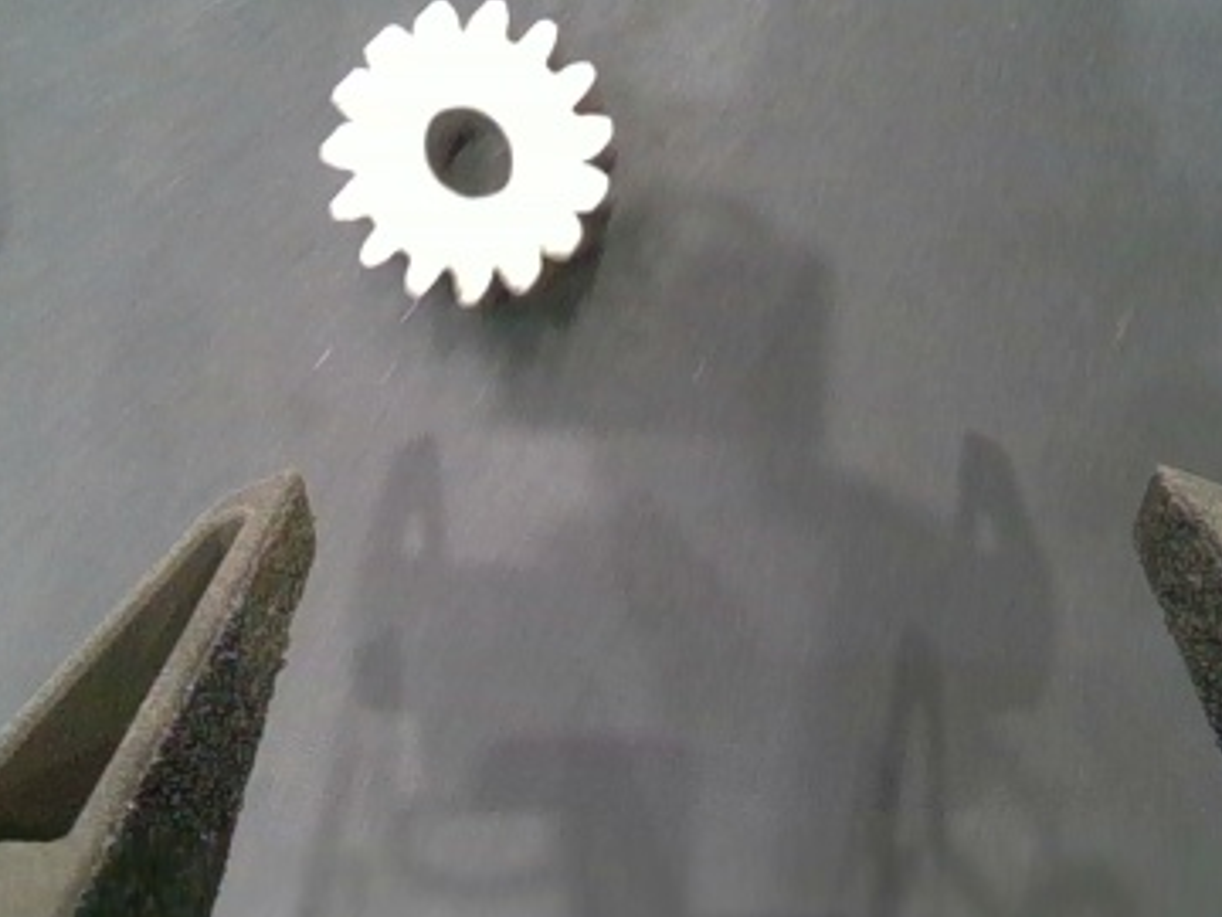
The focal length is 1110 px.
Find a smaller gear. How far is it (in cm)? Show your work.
Pixel: (459, 90)
Edges: (324, 152), (605, 152)
Span in pixels = 605 - 324 = 281 px
Physical span ~ 4.2 cm
Depth = focal length * physical span / span in pixels = 1110 * 4.2 / 281 = 16.6 cm
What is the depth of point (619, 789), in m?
0.213
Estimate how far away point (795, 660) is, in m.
0.206
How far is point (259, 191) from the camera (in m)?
0.189
